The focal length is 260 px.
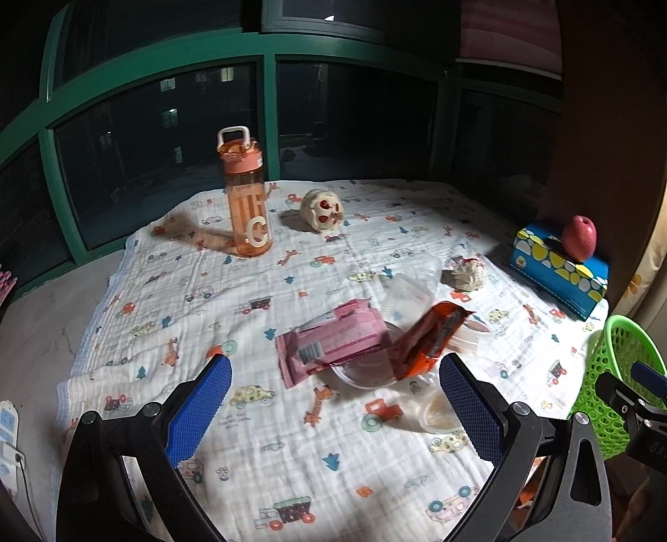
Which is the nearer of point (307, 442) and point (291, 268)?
point (307, 442)

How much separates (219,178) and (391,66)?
0.598m

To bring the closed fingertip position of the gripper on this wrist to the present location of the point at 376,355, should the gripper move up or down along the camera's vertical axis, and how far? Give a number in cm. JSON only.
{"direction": "down", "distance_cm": 4.3}

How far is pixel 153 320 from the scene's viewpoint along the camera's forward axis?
1.086ft

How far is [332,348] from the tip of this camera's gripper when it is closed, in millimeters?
148

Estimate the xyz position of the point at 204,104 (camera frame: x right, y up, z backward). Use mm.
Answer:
(-312, 433, -450)

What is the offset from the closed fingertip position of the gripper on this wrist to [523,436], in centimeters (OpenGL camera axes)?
(5.7, -1.1, 8.0)

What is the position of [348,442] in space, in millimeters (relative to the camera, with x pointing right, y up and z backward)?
(15, -156, -217)

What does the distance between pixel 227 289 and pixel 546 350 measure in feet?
1.685

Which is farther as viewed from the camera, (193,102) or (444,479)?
(193,102)

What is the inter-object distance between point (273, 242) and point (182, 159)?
0.347 m

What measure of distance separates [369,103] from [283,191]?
0.378 metres

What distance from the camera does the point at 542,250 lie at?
1.193 feet

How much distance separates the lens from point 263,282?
0.409 metres

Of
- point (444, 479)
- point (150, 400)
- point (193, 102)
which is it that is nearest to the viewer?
point (444, 479)

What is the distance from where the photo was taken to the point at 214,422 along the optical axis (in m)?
0.224

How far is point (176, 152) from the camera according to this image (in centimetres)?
48.9

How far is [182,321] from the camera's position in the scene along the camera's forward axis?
0.332 meters

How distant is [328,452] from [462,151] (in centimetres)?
97.6

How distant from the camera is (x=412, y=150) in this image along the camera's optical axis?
77.5 cm

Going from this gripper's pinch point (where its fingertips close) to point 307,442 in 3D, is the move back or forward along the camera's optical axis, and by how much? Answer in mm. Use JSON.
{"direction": "forward", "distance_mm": 86}

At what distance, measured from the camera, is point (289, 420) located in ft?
0.770

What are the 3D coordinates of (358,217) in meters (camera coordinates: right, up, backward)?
(0.061, 0.158, -0.597)

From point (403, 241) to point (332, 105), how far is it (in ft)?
1.420

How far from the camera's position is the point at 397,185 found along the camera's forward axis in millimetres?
762

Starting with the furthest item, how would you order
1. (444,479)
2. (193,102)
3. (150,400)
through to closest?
(193,102), (150,400), (444,479)
